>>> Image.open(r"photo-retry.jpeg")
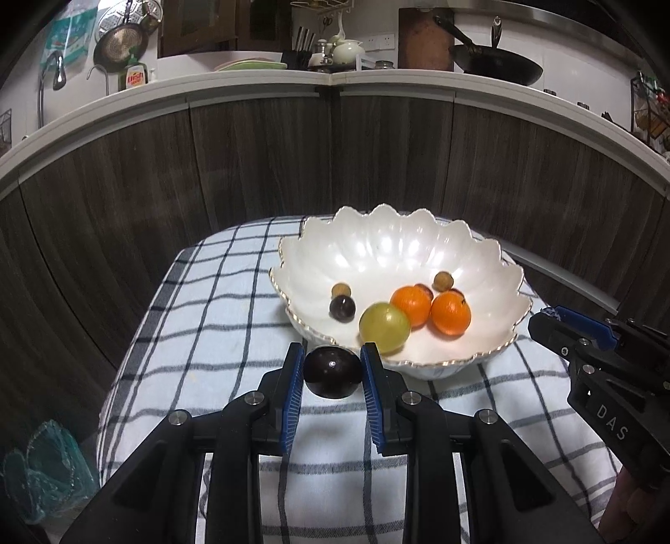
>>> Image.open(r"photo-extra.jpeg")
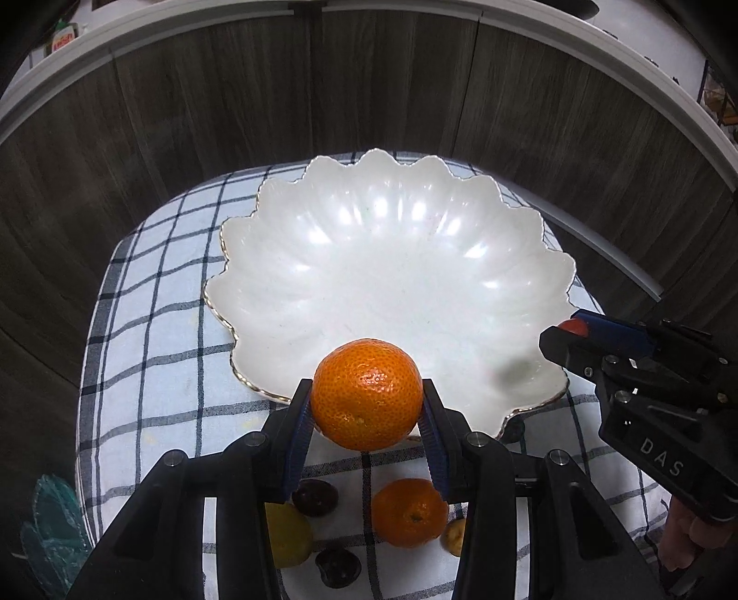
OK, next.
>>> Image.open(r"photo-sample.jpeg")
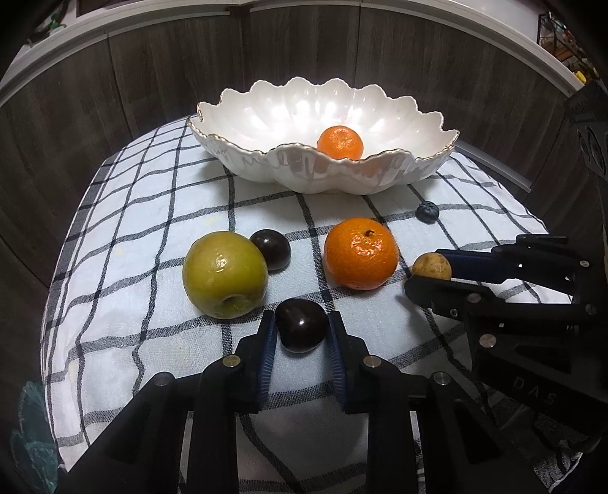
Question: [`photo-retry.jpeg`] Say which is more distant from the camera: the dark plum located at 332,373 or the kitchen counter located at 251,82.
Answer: The kitchen counter

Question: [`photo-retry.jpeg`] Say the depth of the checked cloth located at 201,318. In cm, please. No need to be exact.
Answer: 28 cm

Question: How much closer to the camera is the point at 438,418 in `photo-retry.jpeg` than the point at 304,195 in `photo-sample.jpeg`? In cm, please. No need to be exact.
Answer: 14 cm

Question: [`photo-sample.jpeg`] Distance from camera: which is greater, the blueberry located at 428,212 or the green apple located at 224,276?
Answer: The blueberry

